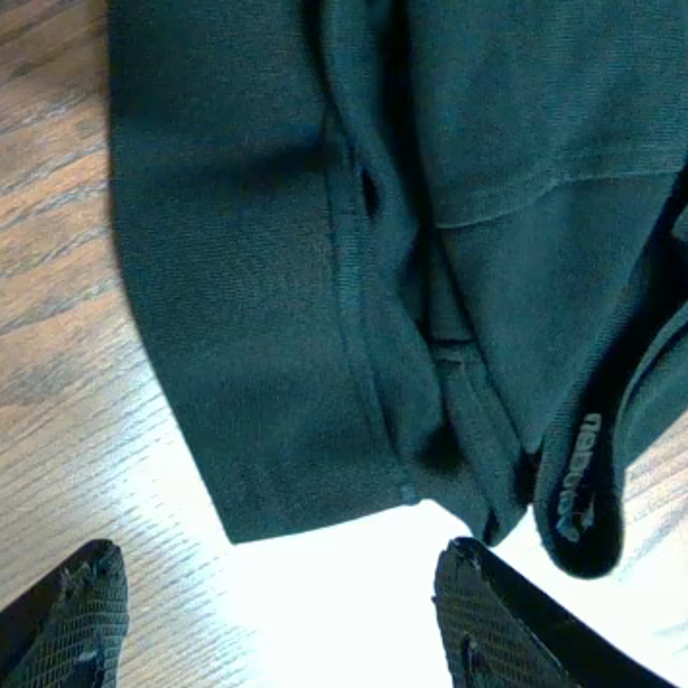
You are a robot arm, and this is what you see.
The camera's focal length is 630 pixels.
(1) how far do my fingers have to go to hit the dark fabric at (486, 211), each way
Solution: right 5.3 cm, up 3.3 cm, forward 9.0 cm
